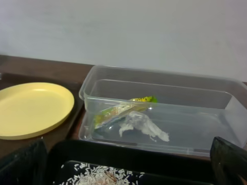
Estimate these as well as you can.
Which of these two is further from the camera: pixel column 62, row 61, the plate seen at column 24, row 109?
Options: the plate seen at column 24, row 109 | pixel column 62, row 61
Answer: pixel column 62, row 61
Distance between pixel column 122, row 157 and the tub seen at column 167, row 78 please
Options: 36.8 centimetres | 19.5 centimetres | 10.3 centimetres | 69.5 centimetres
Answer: 19.5 centimetres
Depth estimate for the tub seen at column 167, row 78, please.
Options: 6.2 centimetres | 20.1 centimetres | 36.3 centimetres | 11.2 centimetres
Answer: 36.3 centimetres
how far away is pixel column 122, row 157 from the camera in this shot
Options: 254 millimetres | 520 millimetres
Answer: 254 millimetres
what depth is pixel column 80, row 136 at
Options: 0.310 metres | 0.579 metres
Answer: 0.310 metres
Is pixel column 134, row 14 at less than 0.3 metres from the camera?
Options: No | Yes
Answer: No
